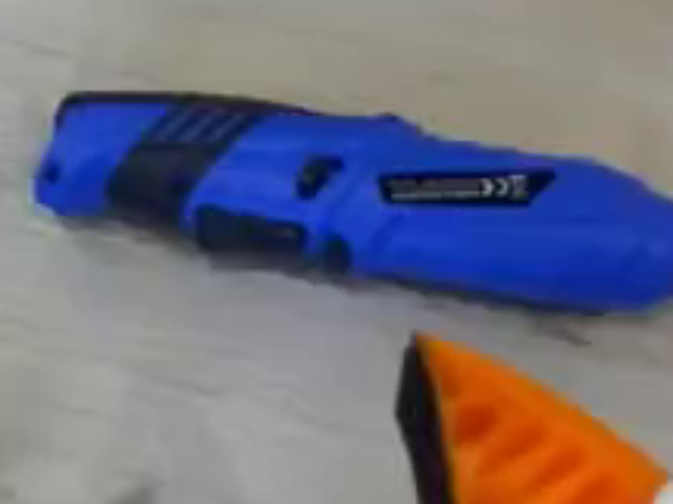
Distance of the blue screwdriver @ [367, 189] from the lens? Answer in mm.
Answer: approximately 358 mm
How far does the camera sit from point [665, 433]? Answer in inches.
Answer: approximately 15.1 in
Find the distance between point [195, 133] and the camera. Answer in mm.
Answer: approximately 364 mm
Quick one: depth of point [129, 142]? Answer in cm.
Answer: approximately 36.3 cm
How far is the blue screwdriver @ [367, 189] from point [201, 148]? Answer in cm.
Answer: approximately 5.3 cm
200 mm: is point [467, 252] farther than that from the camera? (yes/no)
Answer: yes
